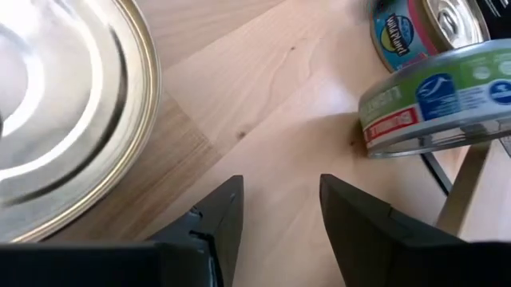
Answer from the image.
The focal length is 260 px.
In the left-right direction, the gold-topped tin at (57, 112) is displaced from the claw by 8 centimeters to the left.
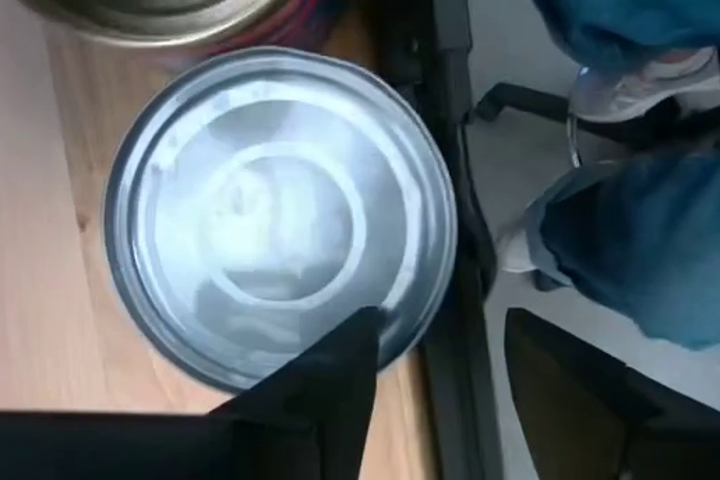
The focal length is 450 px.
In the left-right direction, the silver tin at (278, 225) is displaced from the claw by 4 centimeters to the left.
